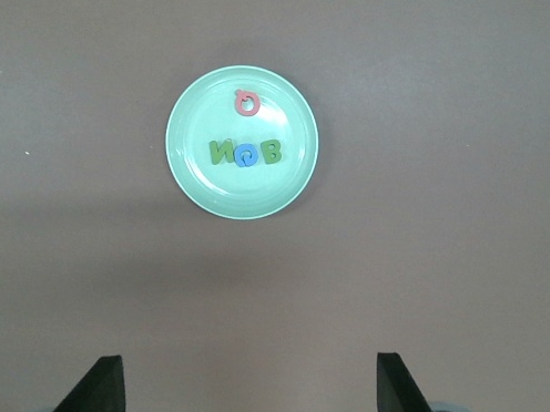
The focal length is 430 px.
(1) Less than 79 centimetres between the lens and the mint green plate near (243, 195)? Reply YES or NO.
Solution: YES
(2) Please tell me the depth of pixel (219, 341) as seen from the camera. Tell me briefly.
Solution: The camera sees pixel (219, 341) at a depth of 63.0 centimetres.
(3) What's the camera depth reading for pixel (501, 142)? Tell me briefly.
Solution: The estimated depth of pixel (501, 142) from the camera is 56.8 centimetres.
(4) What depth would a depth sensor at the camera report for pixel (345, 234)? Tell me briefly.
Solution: From where the picture was taken, pixel (345, 234) is about 59.7 centimetres away.
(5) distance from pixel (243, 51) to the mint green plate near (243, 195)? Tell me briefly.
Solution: The distance separating pixel (243, 51) and the mint green plate near (243, 195) is roughly 19.0 centimetres.
